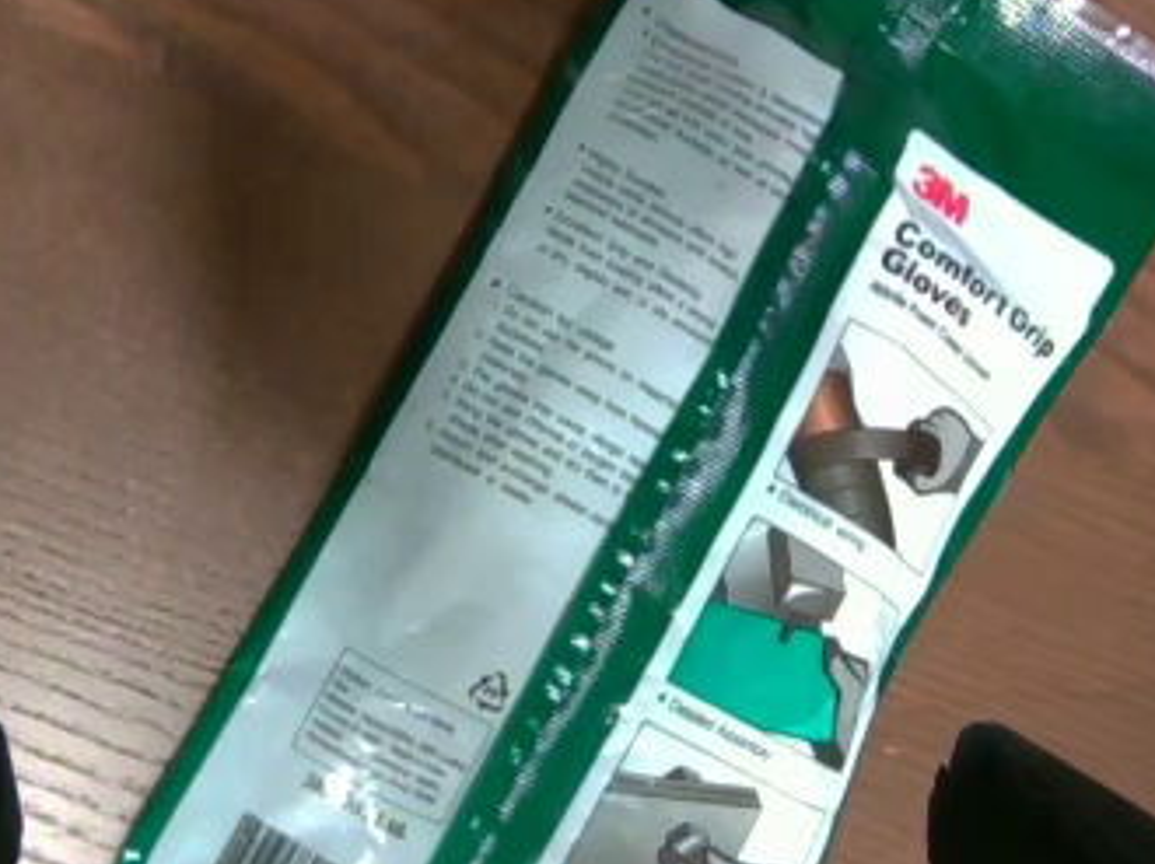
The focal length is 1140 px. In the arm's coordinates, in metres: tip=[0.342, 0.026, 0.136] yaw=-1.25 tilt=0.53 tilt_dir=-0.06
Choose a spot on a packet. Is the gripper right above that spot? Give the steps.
Packet: at (859, 152)
Spot straight below the gripper: (319, 571)
Gap right in the picture ≈ 0.113 m
Gap up in the picture ≈ 0.088 m
Picture right, in the arm's axes = (cos(yaw), sin(yaw)) = (cos(-1.25), sin(-1.25)) = (0.315, -0.949)
Picture up, in the arm's axes = (-sin(yaw), cos(yaw)) = (0.949, 0.315)
Move = gap right × picture right + gap up × picture up = 0.113 × (0.315, -0.949) + 0.088 × (0.949, 0.315) = (0.119, -0.080) m
New position = tip + move = (0.342, 0.026) + (0.119, -0.080) = (0.461, -0.054) m
Length of the move = √(0.119² + (-0.080)²) = 0.143 m
Lined up (within 0.02 m)? 0.143 ≥ 0.02, so no
